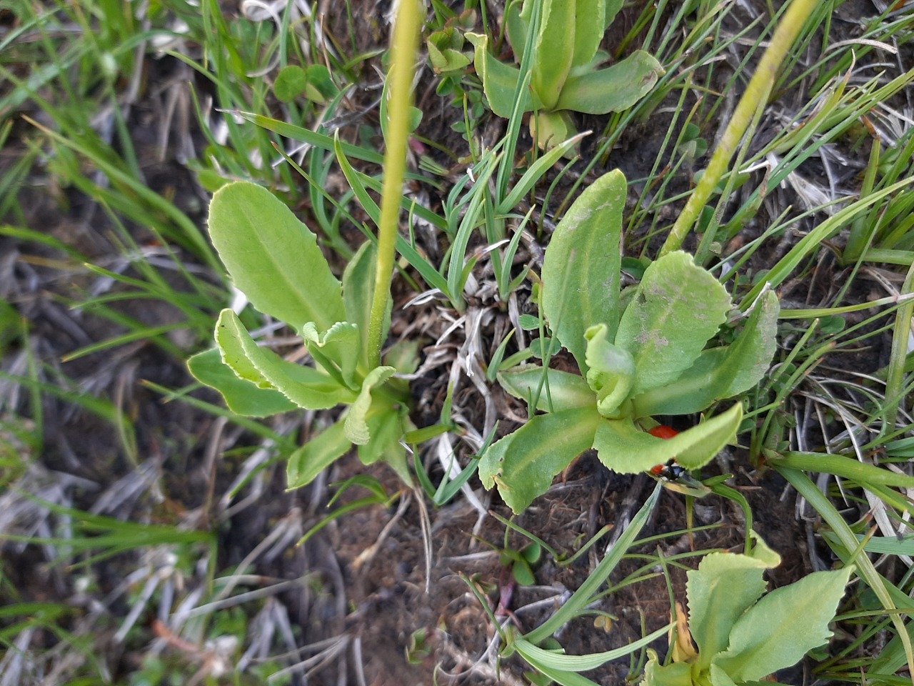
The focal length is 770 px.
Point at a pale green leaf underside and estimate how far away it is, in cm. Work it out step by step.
Pixel: (586, 265)
Edge pixels: (580, 369), (606, 174)
Apparent span = sqrt((606 - 580)^2 + (369 - 174)^2) = 197 px
True span: about 4.9 cm
Distance = focal length * true span / apparent span = 770 * 4.9 / 197 = 19.2 cm
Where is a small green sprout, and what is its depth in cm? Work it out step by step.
Pixel: (624, 356)
Edge pixels: (520, 510), (690, 258)
Apparent span = sqrt((690 - 520)^2 + (510 - 258)^2) = 304 px
True span: about 7.4 cm
Distance = focal length * true span / apparent span = 770 * 7.4 / 304 = 18.7 cm
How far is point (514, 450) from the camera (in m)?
0.19
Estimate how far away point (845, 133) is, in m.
0.23
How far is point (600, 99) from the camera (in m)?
0.22
